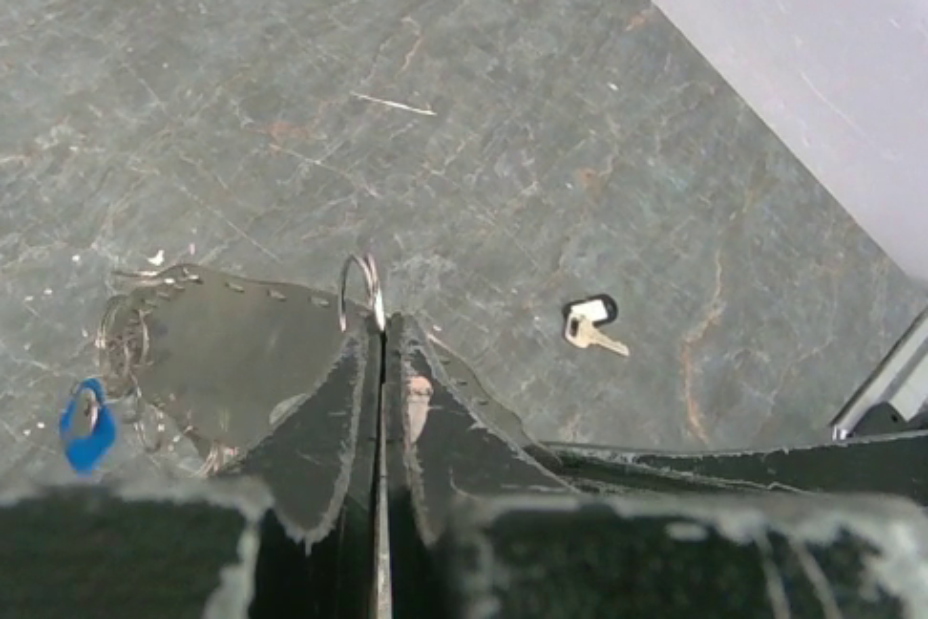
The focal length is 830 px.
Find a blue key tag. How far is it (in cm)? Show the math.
Pixel: (86, 425)
Edges: (76, 385), (96, 465)
Span in pixels = √((96 - 76)² + (465 - 385)²) = 82 px
True span ≈ 4.4 cm
Distance = focal length · true span / span in pixels = 830 · 4.4 / 82 = 44.5 cm
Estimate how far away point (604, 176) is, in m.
0.684
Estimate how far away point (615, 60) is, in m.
0.776
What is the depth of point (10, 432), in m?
0.417
